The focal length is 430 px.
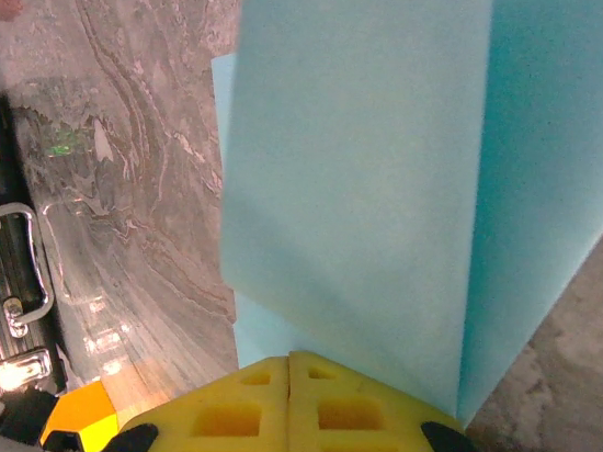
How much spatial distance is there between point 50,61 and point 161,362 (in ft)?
0.517

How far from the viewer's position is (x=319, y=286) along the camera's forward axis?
0.086 m

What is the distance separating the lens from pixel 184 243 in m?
0.131

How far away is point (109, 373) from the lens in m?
0.269

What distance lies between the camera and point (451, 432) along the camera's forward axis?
0.204ft

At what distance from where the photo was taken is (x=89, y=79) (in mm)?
167

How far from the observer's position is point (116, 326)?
0.224 meters

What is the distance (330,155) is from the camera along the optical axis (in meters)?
0.076

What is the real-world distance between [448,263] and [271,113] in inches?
1.78

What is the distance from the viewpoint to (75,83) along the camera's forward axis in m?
0.182

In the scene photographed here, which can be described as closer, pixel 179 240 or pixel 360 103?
pixel 360 103

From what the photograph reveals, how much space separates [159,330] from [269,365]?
100mm

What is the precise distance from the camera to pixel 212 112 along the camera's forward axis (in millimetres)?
101

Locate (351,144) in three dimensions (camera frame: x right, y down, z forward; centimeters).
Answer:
(0.8, -1.4, 7.2)

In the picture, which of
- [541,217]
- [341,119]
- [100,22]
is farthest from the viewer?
[100,22]

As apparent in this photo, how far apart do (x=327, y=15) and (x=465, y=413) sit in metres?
0.066

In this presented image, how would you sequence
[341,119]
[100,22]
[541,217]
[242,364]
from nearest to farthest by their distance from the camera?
[541,217], [341,119], [242,364], [100,22]

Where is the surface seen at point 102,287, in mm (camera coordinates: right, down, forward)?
(-108, 34, 229)

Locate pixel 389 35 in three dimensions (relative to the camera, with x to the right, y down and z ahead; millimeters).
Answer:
(13, -28, 61)

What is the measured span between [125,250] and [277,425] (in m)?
0.139

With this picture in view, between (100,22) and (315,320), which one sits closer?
(315,320)

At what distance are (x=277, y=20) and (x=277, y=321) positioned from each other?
0.064 metres

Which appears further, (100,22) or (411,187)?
(100,22)
